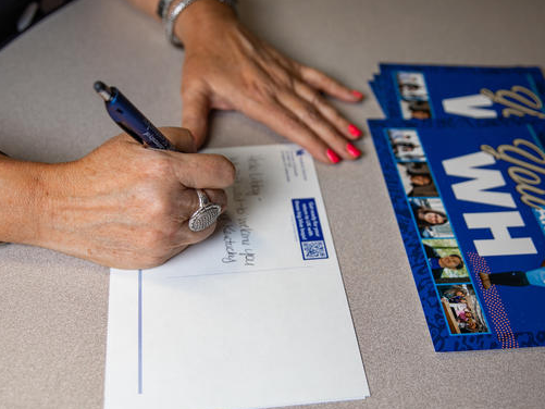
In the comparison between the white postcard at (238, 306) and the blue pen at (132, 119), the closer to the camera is the blue pen.
